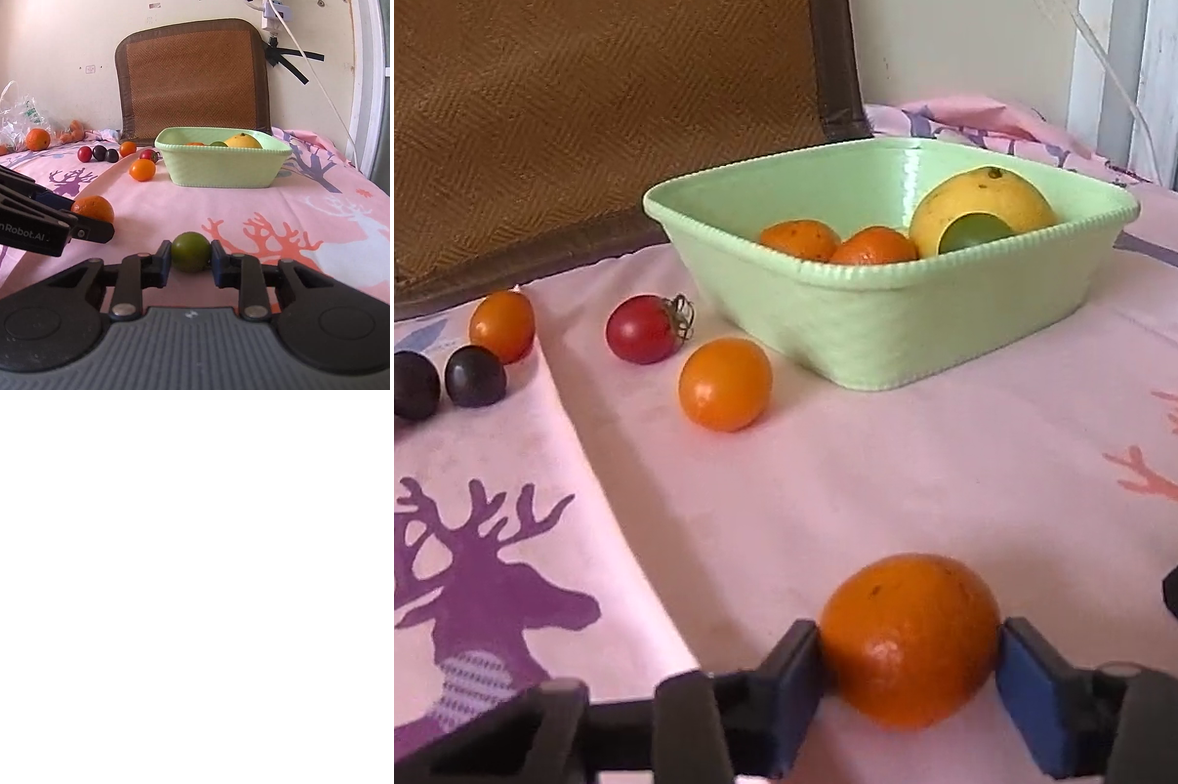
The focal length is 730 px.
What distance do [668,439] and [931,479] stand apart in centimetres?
8.8

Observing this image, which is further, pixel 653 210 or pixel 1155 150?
pixel 1155 150

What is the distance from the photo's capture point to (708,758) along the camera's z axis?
0.249ft

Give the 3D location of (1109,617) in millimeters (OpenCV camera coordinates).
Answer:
(80, 56, 163)

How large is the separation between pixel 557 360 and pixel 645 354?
44mm

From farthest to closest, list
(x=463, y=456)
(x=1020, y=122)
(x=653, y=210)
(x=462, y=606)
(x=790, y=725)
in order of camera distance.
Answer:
(x=1020, y=122) → (x=653, y=210) → (x=463, y=456) → (x=462, y=606) → (x=790, y=725)

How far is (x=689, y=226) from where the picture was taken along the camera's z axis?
269mm

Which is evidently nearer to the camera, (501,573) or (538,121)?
(501,573)

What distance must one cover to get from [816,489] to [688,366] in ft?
0.20

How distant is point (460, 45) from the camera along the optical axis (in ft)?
1.32

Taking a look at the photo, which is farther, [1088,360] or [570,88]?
[570,88]

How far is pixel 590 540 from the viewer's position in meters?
0.20

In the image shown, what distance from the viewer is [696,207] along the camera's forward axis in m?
0.34

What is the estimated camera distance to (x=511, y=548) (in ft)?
0.66

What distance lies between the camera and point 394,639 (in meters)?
0.17

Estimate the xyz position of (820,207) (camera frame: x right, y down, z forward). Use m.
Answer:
(0.016, -0.097, 0.377)

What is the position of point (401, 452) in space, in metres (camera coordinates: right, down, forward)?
(-0.149, 0.019, 0.253)

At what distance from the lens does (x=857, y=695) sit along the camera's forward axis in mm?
131

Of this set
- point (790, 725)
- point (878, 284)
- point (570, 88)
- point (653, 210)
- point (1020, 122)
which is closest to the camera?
point (790, 725)

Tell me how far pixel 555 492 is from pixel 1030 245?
175 mm

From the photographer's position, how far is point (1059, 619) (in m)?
0.17

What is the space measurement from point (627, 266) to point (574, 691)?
0.32m

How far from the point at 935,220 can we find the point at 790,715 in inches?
8.57
